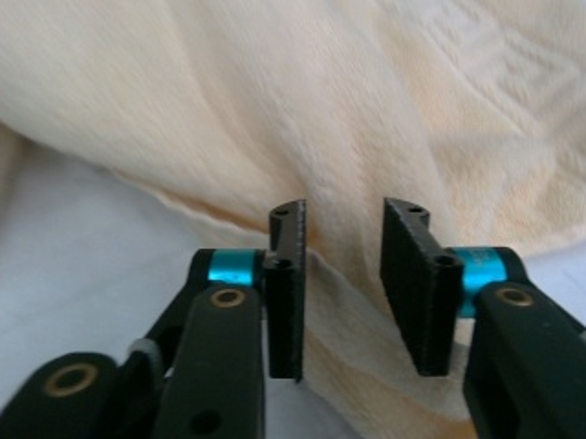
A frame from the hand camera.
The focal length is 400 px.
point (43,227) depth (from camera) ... 15 centimetres
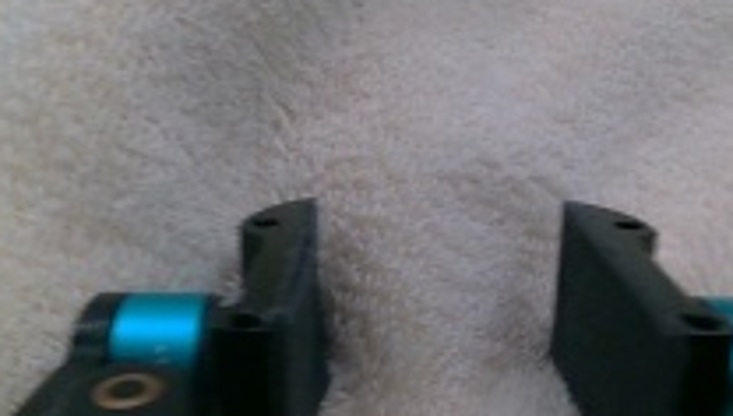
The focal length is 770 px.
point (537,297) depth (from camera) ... 11 centimetres
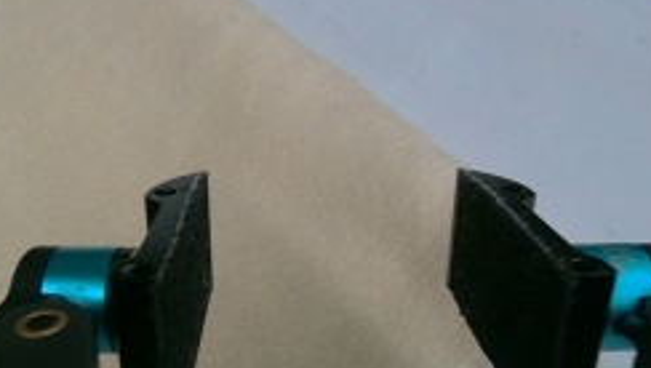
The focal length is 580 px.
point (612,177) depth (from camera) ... 21 centimetres
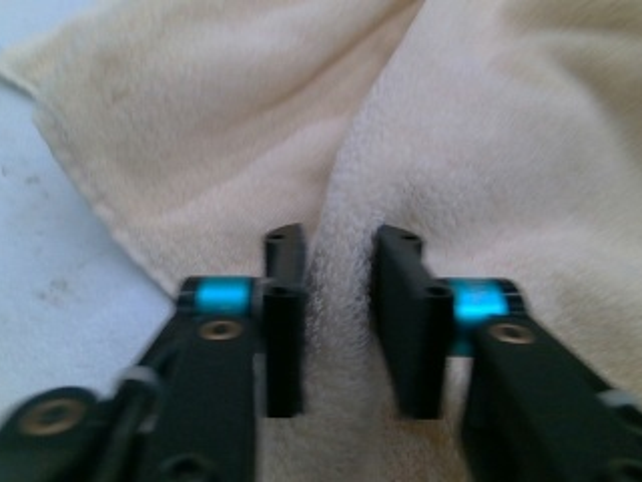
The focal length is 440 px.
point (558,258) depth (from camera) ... 14 centimetres
